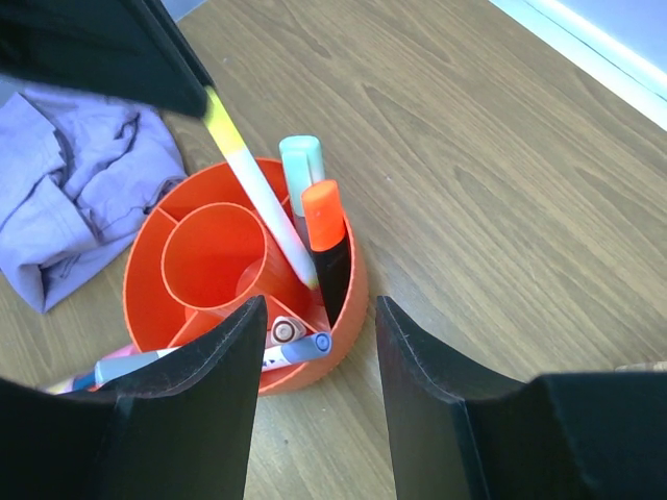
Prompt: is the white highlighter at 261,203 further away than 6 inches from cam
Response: yes

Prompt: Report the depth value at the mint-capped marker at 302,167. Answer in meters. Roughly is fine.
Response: Roughly 0.22 meters from the viewpoint.

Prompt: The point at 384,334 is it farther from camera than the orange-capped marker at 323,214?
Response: no

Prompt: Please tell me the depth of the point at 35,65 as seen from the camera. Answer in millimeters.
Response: I'd say 161 millimeters.

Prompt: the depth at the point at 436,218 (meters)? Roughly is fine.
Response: 0.33 meters, roughly.

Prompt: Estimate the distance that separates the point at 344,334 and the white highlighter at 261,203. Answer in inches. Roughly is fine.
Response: Looks like 4 inches.

